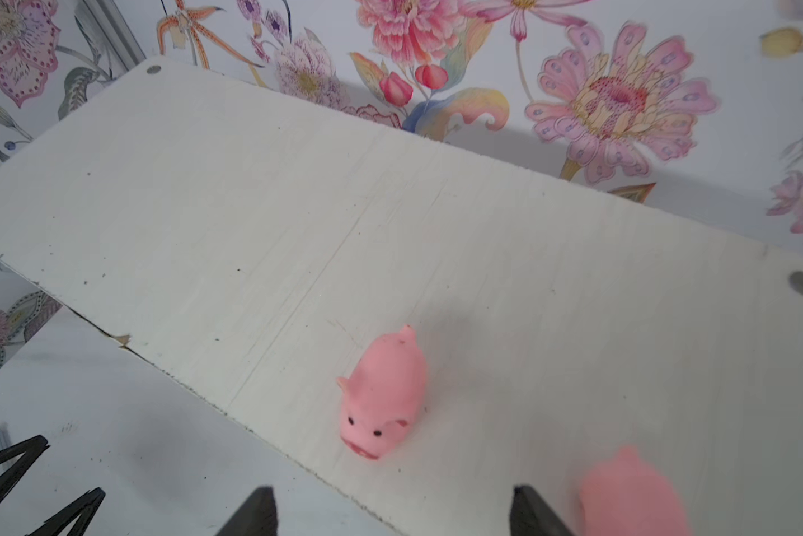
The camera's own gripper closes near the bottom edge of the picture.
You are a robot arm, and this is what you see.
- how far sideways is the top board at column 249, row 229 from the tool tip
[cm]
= 8.7 left
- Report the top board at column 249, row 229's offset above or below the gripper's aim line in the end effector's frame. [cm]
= 2.1 up
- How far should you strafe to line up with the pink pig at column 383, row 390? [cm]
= 0.4 left
